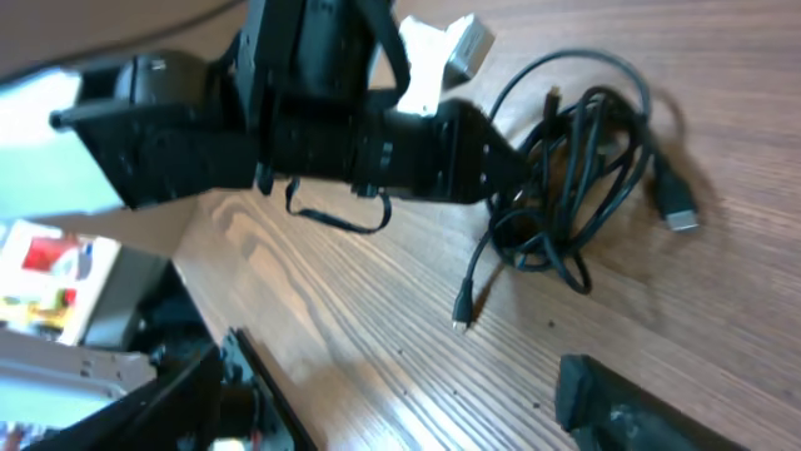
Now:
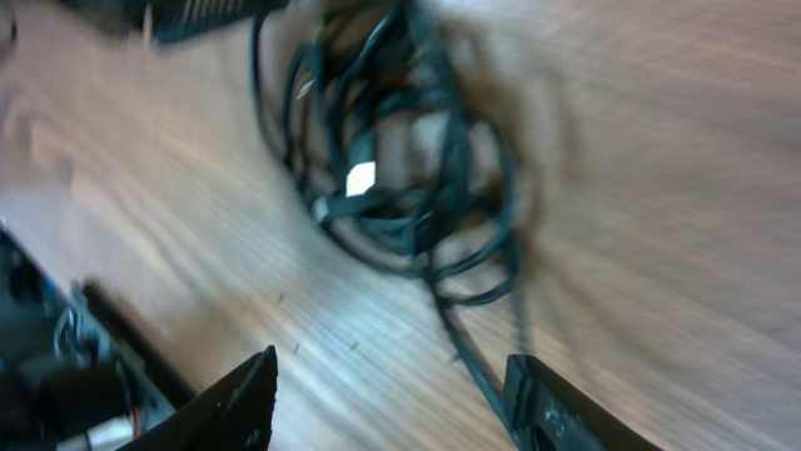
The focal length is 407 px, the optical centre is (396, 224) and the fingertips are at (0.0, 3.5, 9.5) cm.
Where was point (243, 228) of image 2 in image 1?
[380, 299]
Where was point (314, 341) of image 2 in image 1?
[420, 388]
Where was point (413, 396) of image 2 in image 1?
[497, 439]
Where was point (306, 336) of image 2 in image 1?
[413, 384]
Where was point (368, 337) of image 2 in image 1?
[466, 387]
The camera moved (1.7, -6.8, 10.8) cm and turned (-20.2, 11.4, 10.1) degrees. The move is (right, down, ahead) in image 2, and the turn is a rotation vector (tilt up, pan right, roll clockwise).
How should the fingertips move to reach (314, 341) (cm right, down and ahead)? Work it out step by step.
Same point in image 1: (420, 388)
Lens distortion: small
Corrected for the turn = (420, 388) rotated by (20.2, -11.4, -10.1) degrees = (354, 238)
Disparity in y = 238 - 341 = -103 px
Pixels from centre = 238 - 224 = 14 px
Depth = (focal length · move down - pixels from centre · move ahead) / disparity = (407 · (-6.8) - 14 · 10.8) / (-103) = (-2767.6 - 151.2) / (-103) = -2918.8 / (-103) = 28.3 cm
Right of the camera = (x - centre x) · depth / focal length = (314 - 396) · 28.3 / 407 = -5.7 cm
Down from the camera = (y - centre y) · depth / focal length = (341 - 224) · 28.3 / 407 = 8.1 cm
From the fingertips = (right, down, depth) - fingertips = (-5.7, 8.1, 28.3) - (0.0, 3.5, 9.5) = (-5.7, 4.6, 18.8) cm
Between the fingers? no
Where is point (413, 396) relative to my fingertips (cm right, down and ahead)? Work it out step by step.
Same point in image 1: (497, 439)
Lens distortion: small
Corrected for the turn = (497, 439) rotated by (20.2, -11.4, -10.1) degrees = (427, 264)
Disparity in y = 264 - 396 = -132 px
Pixels from centre = 264 - 224 = 40 px
Depth = (focal length · move down - pixels from centre · move ahead) / disparity = (407 · (-6.8) - 40 · 10.8) / (-132) = (-2767.6 - 432) / (-132) = -3199.6 / (-132) = 24.2 cm
Right of the camera = (x - centre x) · depth / focal length = (413 - 396) · 24.2 / 407 = 1.0 cm
Down from the camera = (y - centre y) · depth / focal length = (396 - 224) · 24.2 / 407 = 10.2 cm
From the fingertips = (right, down, depth) - fingertips = (1.0, 10.2, 24.2) - (0.0, 3.5, 9.5) = (1.0, 6.7, 14.7) cm
Between the fingers? no
